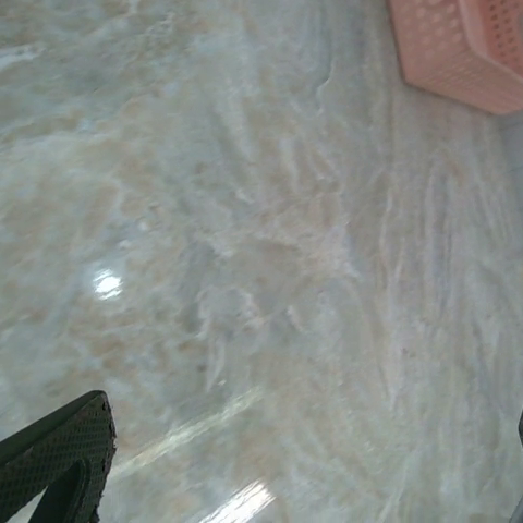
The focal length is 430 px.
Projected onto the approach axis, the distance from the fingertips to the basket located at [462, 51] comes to 388mm.
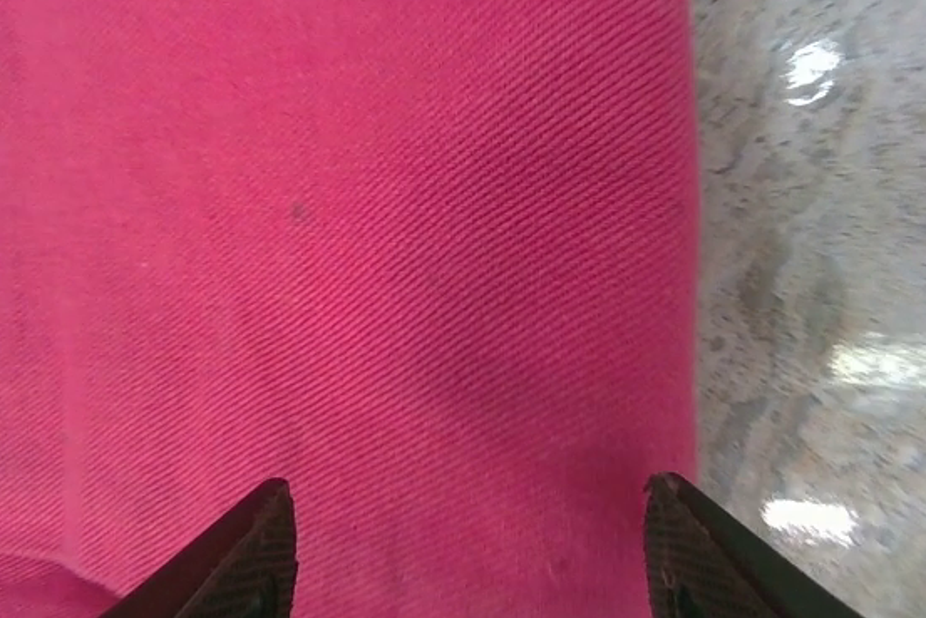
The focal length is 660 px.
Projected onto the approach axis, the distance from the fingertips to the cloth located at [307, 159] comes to 50mm.
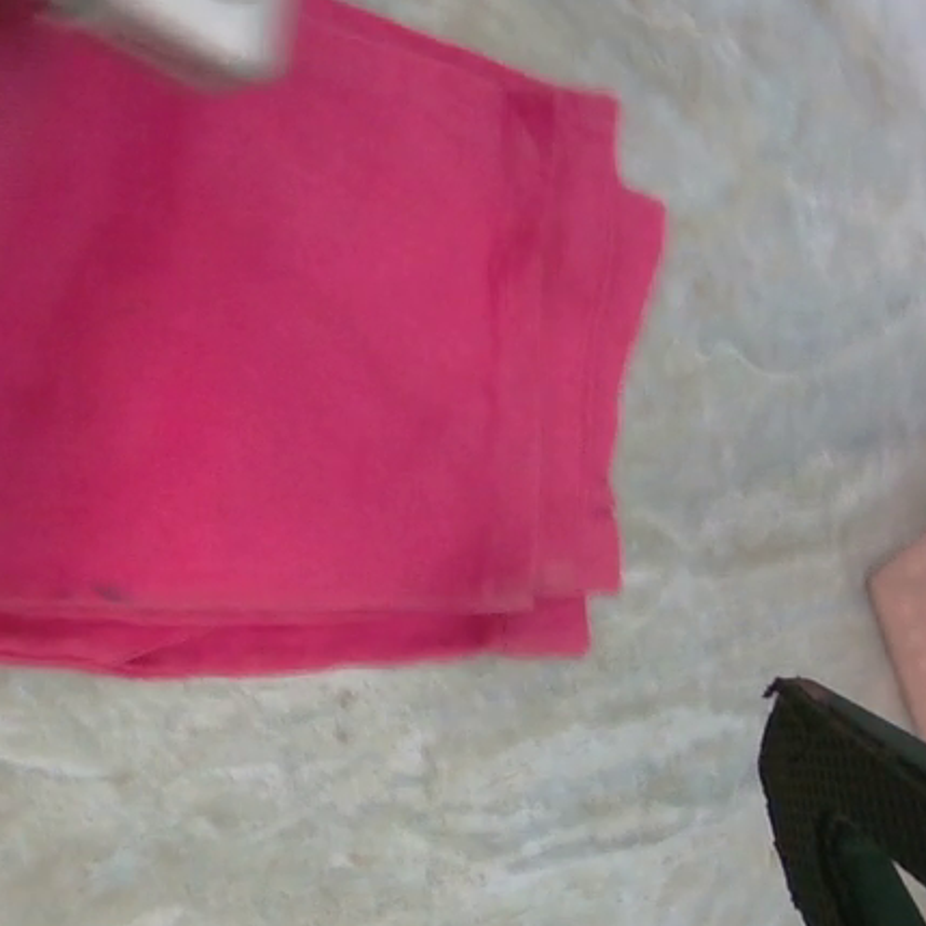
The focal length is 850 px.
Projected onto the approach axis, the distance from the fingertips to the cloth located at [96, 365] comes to 181mm.
